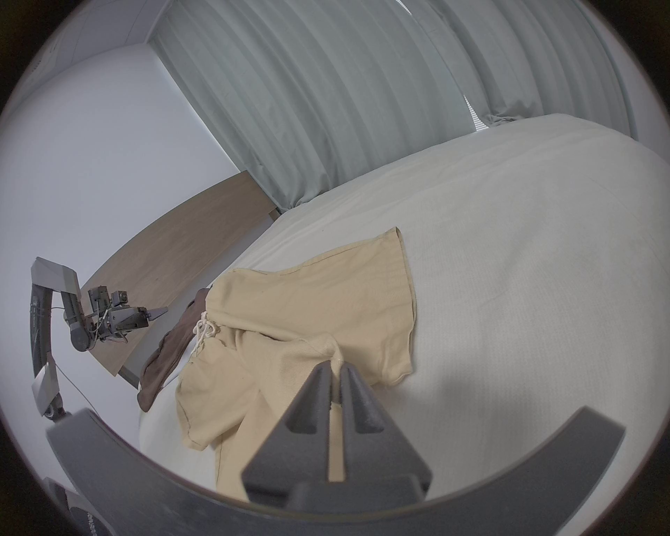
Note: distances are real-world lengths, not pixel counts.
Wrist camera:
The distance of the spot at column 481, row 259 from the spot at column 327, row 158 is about 113.8 cm.
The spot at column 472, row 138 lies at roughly 53.9 cm from the camera.
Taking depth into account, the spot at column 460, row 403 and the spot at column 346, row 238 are 33.4 cm apart.
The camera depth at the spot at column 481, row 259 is 15.3 cm.
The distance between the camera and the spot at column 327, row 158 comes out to 104.1 cm.
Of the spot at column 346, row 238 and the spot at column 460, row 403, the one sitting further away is the spot at column 346, row 238.
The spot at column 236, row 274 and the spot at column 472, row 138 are 100.7 cm apart.
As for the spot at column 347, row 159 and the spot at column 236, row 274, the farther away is the spot at column 347, row 159.
